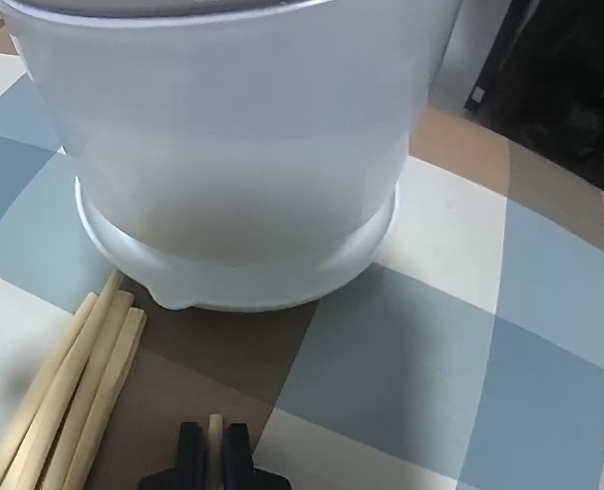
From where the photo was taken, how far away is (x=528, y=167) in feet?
0.665

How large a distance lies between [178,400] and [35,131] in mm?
142

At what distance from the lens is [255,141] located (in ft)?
0.250

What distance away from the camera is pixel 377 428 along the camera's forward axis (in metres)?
0.125

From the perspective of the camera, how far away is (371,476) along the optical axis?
116 millimetres

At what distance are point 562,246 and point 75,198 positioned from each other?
0.205 meters

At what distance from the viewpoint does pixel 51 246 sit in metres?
0.143

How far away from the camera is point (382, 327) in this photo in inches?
5.65

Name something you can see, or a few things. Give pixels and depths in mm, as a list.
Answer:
- holder (238,108): 70 mm

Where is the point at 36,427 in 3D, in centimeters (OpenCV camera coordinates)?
(-7.6, 5.1, 10.5)

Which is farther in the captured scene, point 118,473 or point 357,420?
point 357,420

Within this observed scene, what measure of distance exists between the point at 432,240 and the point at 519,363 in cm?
5.6

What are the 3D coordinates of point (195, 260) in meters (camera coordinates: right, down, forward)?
(-0.028, 0.004, 0.114)

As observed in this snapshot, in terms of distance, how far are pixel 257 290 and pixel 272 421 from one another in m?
0.038

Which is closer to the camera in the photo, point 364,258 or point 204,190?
point 204,190

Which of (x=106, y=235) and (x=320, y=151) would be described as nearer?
(x=320, y=151)

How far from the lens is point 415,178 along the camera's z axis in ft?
0.600

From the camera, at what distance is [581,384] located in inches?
5.61
